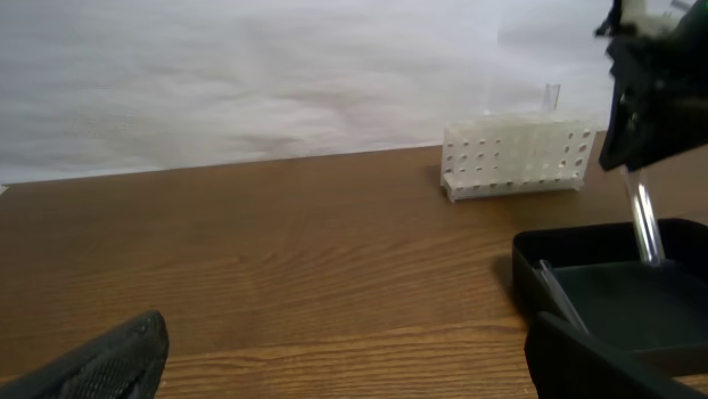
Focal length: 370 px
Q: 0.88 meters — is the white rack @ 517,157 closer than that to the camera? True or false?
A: true
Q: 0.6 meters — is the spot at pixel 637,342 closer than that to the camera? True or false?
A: true
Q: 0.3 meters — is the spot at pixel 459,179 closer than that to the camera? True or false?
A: false
